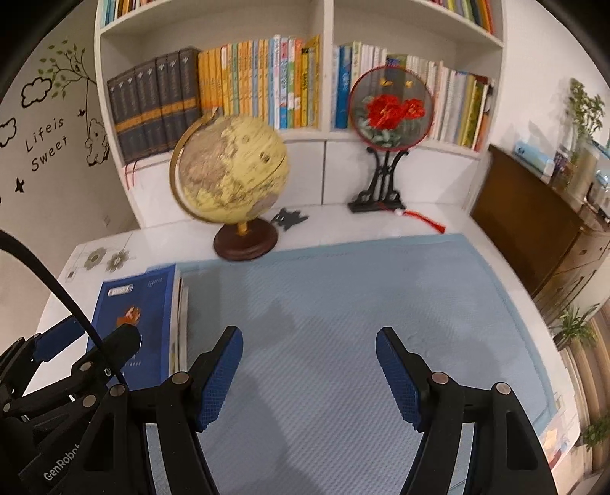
distance from camera to the spot at (x=510, y=285) (millimeters)	400
distance from camera to the spot at (x=505, y=335) (millimeters)	310
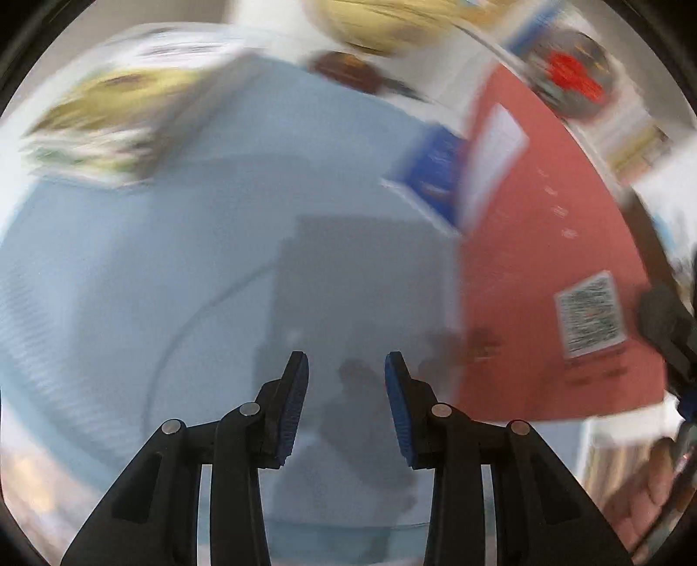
distance from camera to the spot at (x=422, y=458) (millimeters)	61
distance from camera to the spot at (x=361, y=405) (millimeters)	155
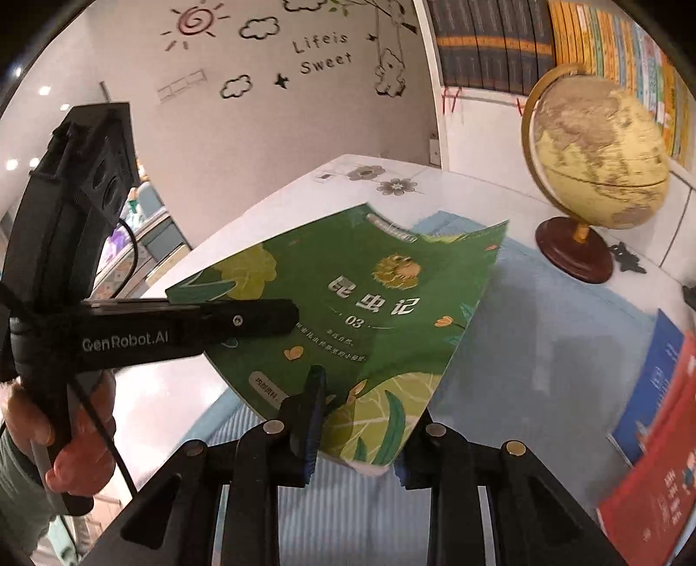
distance from camera to the spot at (x=192, y=122) (millimeters)	880
distance from camera to the spot at (x=334, y=416) (millimeters)	114
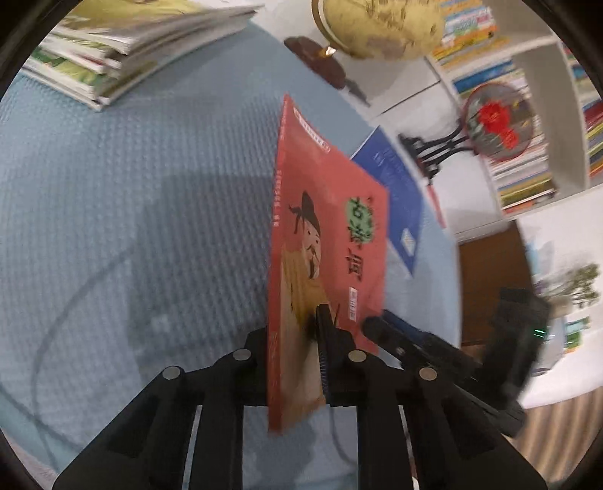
distance from camera to the spot at (x=145, y=161) (millimeters)	102
distance from camera to the spot at (x=158, y=222) (millimeters)	102
